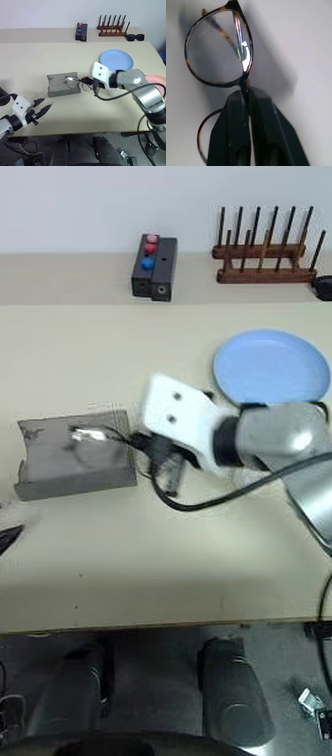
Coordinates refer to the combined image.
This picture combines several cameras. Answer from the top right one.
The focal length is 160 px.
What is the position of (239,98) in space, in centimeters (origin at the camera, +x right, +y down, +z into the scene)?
(-0.5, 0.8, 8.0)

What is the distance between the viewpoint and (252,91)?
0.292ft

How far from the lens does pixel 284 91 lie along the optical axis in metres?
0.25

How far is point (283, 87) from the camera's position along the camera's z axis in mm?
251

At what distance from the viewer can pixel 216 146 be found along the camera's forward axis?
0.199 ft

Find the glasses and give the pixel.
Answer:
(219, 52)

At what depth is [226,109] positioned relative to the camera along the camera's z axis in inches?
2.92

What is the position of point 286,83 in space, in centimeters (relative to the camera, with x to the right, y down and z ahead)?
(5.6, 0.1, 25.7)

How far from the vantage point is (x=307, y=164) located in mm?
61

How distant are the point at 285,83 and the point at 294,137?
19.6 centimetres

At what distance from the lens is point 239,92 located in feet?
0.29

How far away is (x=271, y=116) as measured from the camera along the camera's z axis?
0.07m
